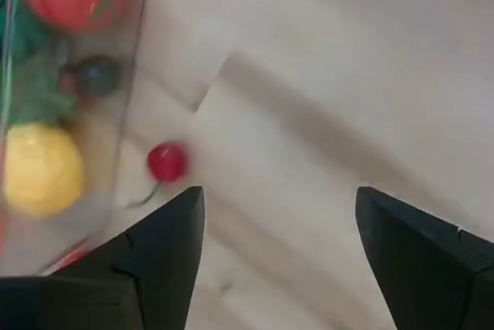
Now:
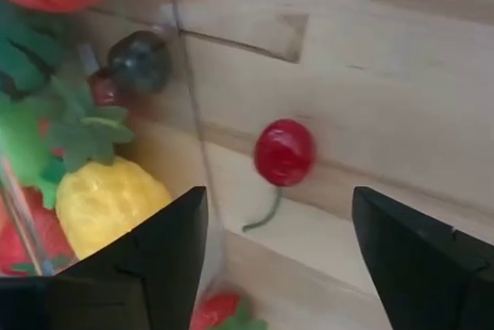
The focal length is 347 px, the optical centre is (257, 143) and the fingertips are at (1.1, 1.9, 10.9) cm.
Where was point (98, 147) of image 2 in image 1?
[46, 114]
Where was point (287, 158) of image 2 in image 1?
[167, 166]
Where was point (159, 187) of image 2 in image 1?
[79, 157]
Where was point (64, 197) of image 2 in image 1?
[8, 141]
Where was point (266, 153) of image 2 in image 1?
[155, 160]
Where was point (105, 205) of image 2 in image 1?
[36, 156]
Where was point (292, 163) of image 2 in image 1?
[170, 170]
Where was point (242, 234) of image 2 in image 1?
[125, 209]
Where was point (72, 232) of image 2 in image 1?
[8, 168]
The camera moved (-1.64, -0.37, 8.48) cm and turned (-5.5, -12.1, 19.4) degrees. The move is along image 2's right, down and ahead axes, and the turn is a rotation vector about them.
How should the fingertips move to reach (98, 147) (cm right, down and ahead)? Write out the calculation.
Same point in image 1: (46, 114)
Lens distortion: small
Corrected for the turn = (46, 114) rotated by (5.5, 12.1, -19.4) degrees = (131, 139)
Parallax in x = 131 - 98 = 33 px
Pixels from centre = 131 - 257 = -126 px
Depth = (focal length * move right - pixels from centre * move ahead) / parallax = (347 * (-1.64) - (-126) * 8.48) / 33 = (-569.08 - (-1068.48)) / 33 = 499.4 / 33 = 15.1 cm
Right of the camera = (x - centre x) * depth / focal length = (98 - 257) * 15.1 / 347 = -6.9 cm
Down from the camera = (y - centre y) * depth / focal length = (147 - 143) * 15.1 / 347 = 0.2 cm
From the fingertips = (right, down, depth) - fingertips = (-6.9, 0.2, 15.1) - (1.1, 1.9, 10.9) = (-8.0, -1.7, 4.2) cm
If I closed now, would that point be between the fingertips? no
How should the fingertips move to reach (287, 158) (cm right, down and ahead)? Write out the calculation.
Same point in image 1: (167, 166)
Lens distortion: small
Corrected for the turn = (167, 166) rotated by (5.5, 12.1, -19.4) degrees = (248, 149)
Parallax in x = 248 - 287 = -39 px
Pixels from centre = 248 - 257 = -9 px
Depth = (focal length * move right - pixels from centre * move ahead) / parallax = (347 * (-1.64) - (-9) * 8.48) / (-39) = (-569.08 - (-76.32)) / (-39) = -492.76 / (-39) = 12.6 cm
Right of the camera = (x - centre x) * depth / focal length = (287 - 257) * 12.6 / 347 = 1.1 cm
Down from the camera = (y - centre y) * depth / focal length = (158 - 143) * 12.6 / 347 = 0.5 cm
From the fingertips = (right, down, depth) - fingertips = (1.1, 0.5, 12.6) - (1.1, 1.9, 10.9) = (0.0, -1.4, 1.7) cm
If I closed now, would that point be between the fingertips? no
